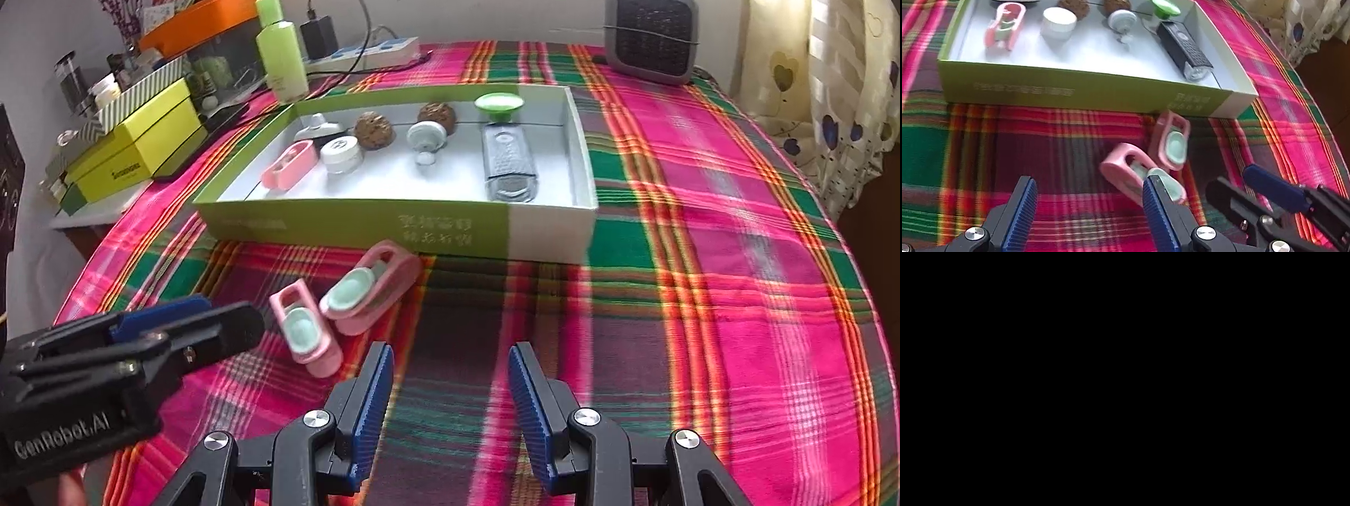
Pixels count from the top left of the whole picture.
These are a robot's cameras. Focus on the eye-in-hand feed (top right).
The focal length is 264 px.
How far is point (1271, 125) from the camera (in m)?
0.234
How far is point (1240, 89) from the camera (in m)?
0.212
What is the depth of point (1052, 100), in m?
0.162
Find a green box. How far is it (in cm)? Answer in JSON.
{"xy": [1089, 92], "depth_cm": 16.1}
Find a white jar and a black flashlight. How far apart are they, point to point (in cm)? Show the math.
White jar: pixel (1058, 24), depth ≈ 19.6 cm
Black flashlight: pixel (1183, 49), depth ≈ 21.9 cm
Gap across the image ≈ 10.9 cm
Depth gap = 21.9 - 19.6 = 2.3 cm
Straight-line distance = √(gap across the image² + depth gap²) = √(10.9² + 2.3²) = 11.1 cm
